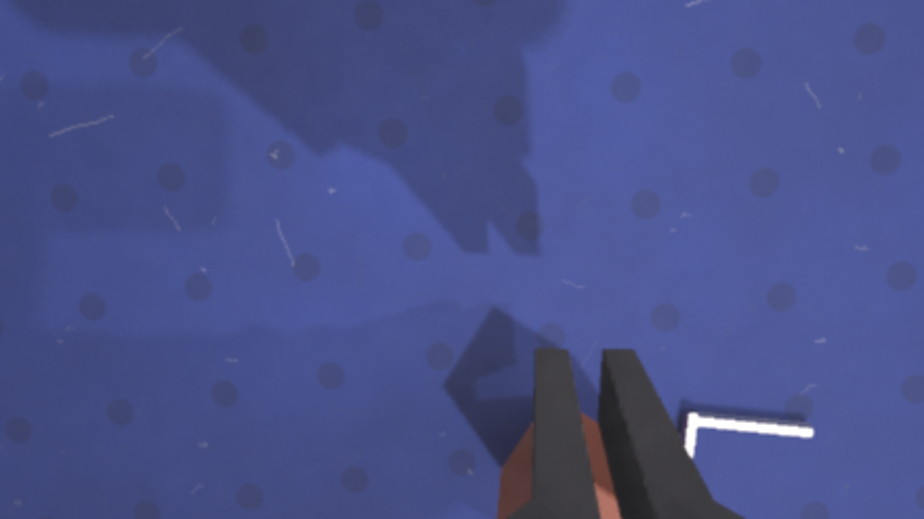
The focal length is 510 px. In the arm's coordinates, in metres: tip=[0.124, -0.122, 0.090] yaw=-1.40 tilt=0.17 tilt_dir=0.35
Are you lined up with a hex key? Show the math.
Hex key: pixel (738, 423)
Going straight down, the gripper lands at: (568, 325)
Offset right in the image ≈ 0.044 m
Offset up in the image ≈ -0.024 m
Image right, in the arm's axes = (cos(yaw), sin(yaw)) = (cos(-1.40), sin(-1.40)) = (0.170, -0.985)
Image up, in the arm's axes = (-sin(yaw), cos(yaw)) = (0.985, 0.170)
Move = offset right × image right + offset up × image up = 0.044 × (0.170, -0.985) + (-0.024) × (0.985, 0.170) = (-0.016, -0.047) m
Goal = tip + move = (0.124, -0.122) + (-0.016, -0.047) = (0.108, -0.169) m
Distance to move = √((-0.016)² + (-0.047)²) = 0.050 m
Lined up (within 0.02 m)? 0.050 ≥ 0.02, so no
